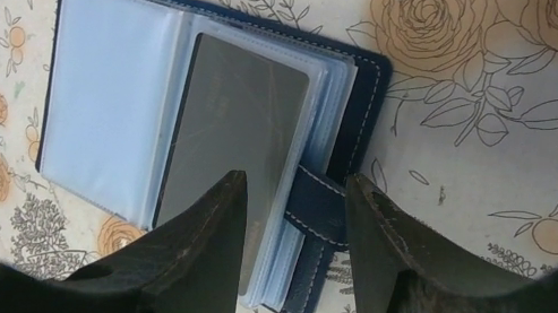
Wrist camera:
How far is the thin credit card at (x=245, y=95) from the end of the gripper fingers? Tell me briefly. 4.1cm away.
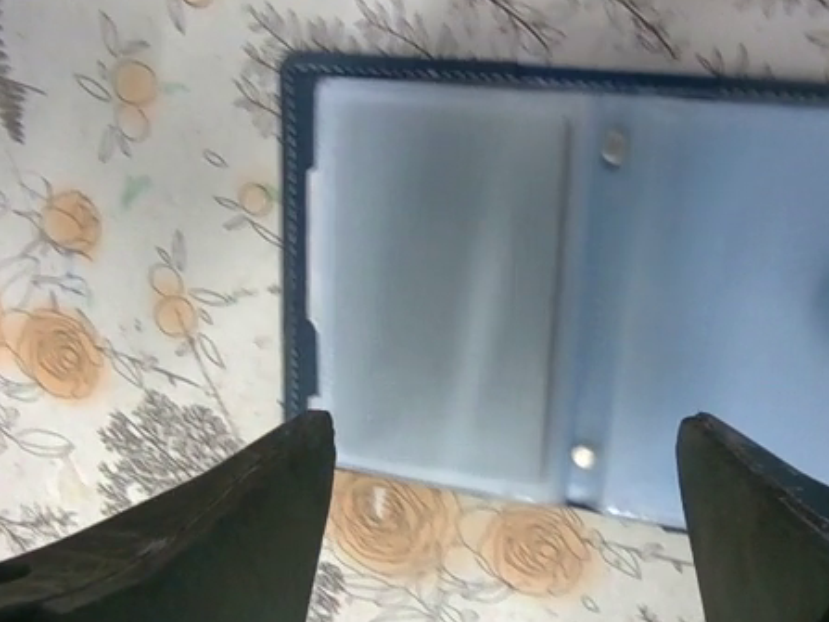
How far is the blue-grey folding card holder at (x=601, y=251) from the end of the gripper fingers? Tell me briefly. 5.0cm away.
